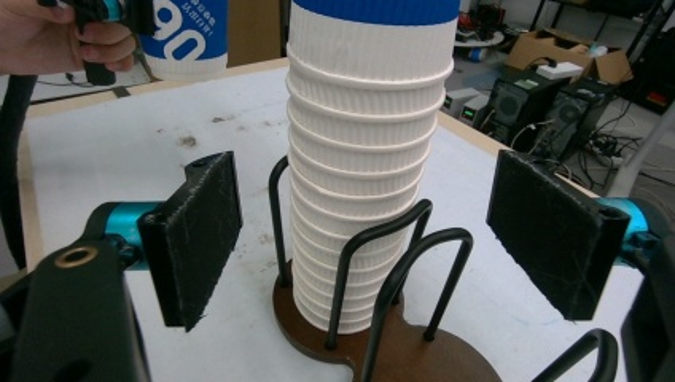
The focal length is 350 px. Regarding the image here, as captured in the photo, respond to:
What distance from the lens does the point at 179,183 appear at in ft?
1.291

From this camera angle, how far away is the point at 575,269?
7.7cm

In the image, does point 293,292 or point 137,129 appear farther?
point 137,129

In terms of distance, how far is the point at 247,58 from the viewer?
175.6cm

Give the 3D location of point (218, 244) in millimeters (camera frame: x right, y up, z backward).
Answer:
(-32, -14, -92)

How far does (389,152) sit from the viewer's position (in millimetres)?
158

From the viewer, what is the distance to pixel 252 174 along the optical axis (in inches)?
16.36

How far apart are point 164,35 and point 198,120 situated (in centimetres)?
27.1

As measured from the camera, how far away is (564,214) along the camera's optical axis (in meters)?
0.080

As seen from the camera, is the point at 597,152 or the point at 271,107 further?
the point at 597,152

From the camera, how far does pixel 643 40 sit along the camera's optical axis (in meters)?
2.477

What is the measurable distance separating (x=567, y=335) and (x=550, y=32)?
299.1 cm

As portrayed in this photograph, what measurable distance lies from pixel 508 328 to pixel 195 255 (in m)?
0.284

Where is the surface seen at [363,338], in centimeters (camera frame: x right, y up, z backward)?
(2.0, -10.9, -25.5)

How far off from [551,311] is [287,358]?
227 millimetres

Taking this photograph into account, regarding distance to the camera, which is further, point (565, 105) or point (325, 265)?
point (565, 105)

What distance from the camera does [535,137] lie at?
166.4cm
